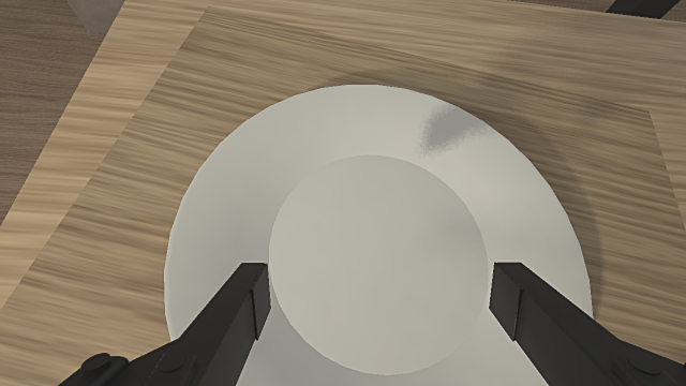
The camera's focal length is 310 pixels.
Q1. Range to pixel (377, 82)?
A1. 26.3 cm

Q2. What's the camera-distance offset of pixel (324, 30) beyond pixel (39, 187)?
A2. 9.1 cm

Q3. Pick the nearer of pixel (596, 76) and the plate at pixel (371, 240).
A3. The plate at pixel (371, 240)

